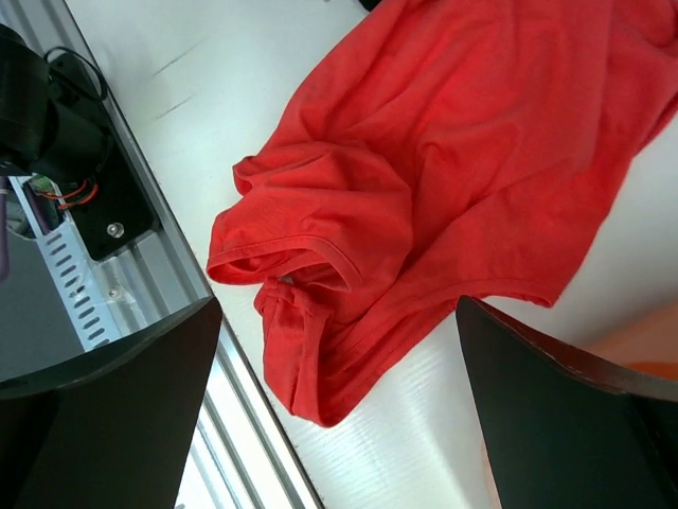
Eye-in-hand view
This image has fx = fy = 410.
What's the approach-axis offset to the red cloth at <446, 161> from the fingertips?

Around 16.6 cm forward.

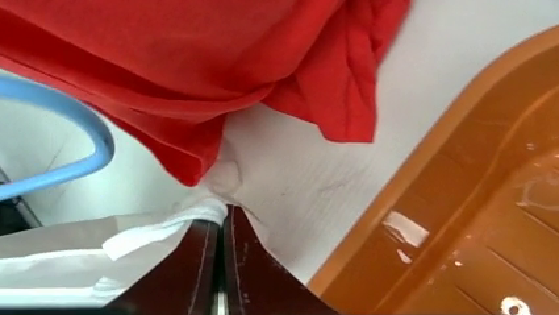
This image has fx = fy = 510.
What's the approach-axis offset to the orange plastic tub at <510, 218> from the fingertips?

Around 9.6 cm forward.

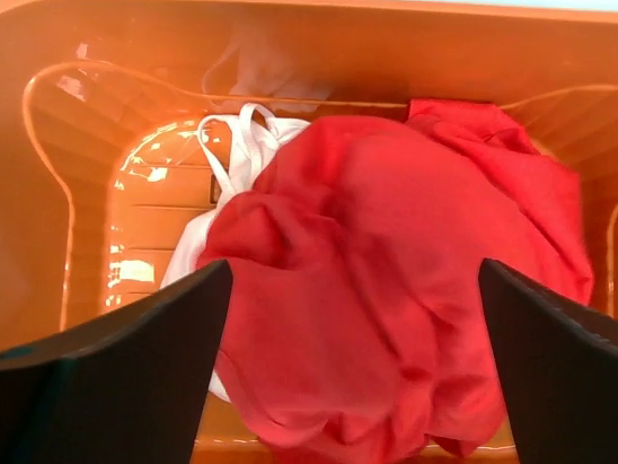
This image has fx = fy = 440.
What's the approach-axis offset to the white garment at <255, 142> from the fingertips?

Around 15.8 cm forward.

